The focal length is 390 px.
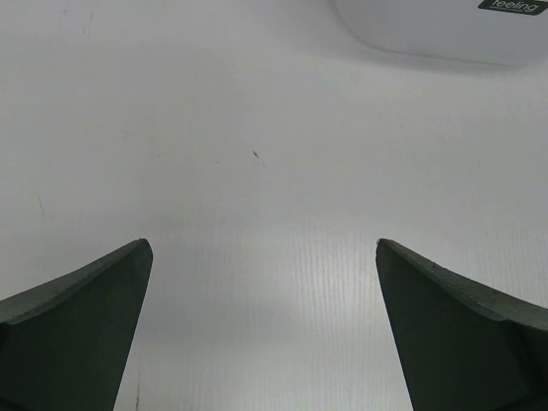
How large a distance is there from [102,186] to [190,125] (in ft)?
0.30

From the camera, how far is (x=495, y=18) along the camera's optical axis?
11.12 inches

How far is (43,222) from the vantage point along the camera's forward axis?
31.4 cm

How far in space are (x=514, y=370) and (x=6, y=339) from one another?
90 millimetres

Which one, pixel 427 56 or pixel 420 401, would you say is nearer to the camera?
pixel 420 401

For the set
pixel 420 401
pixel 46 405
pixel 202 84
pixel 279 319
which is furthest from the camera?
pixel 202 84

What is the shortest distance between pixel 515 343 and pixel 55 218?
1.096 ft

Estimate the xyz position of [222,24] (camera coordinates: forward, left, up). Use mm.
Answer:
(353, 48, 167)

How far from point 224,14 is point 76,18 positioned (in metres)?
0.13

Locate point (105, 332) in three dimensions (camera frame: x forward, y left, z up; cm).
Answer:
(10.9, 4.8, -3.6)

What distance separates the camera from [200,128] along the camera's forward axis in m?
0.34

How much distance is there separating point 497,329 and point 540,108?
377mm

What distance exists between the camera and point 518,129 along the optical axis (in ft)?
1.18

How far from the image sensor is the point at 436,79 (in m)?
0.36

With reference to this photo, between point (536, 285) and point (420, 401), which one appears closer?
point (420, 401)

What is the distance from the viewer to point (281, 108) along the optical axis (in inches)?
13.57

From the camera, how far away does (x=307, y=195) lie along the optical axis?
0.33 meters

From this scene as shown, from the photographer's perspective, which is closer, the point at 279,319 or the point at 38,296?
the point at 38,296

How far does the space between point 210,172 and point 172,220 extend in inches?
2.01

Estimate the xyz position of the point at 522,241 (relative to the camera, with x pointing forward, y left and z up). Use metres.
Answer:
(0.343, -0.220, -0.032)

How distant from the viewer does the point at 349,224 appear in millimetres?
333

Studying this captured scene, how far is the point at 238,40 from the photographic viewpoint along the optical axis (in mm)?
352

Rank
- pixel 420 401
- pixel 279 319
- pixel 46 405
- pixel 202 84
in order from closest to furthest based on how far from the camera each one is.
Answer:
pixel 46 405, pixel 420 401, pixel 279 319, pixel 202 84
